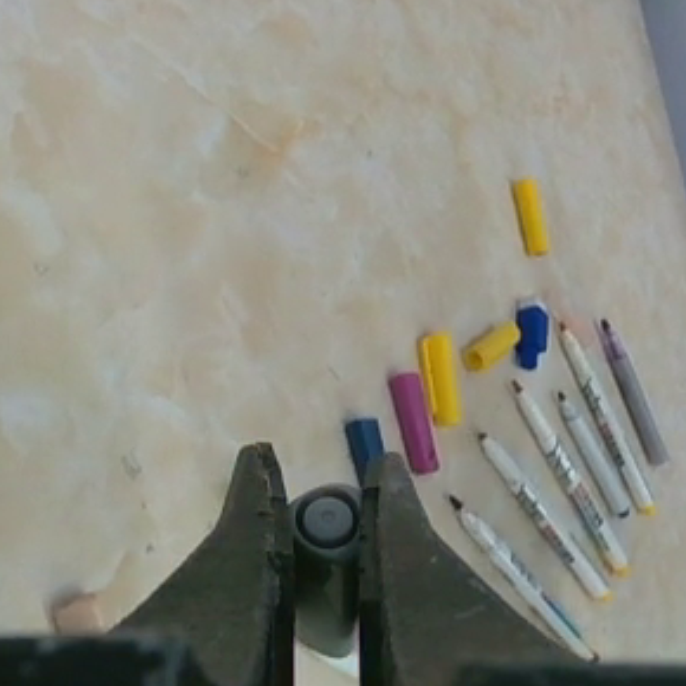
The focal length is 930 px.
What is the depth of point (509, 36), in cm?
55.7
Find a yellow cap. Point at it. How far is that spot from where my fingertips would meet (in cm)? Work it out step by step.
Where the fingertips would meet: pixel (337, 475), depth ≈ 14.9 cm
Yellow cap: pixel (438, 367), depth ≈ 39.7 cm
Ahead = object depth − fingertip depth = 39.7 − 14.9 = 24.8 cm
Right of the fingertips ≈ 4.5 cm
Down from the fingertips ≈ -1.4 cm
Total distance = √(ahead² + right² + down²) = √(24.8² + 4.5² + (-1.4)²) = 25.2 cm
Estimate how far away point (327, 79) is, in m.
0.393
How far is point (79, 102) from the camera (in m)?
0.284
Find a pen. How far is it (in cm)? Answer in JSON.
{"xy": [486, 538], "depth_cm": 39.8}
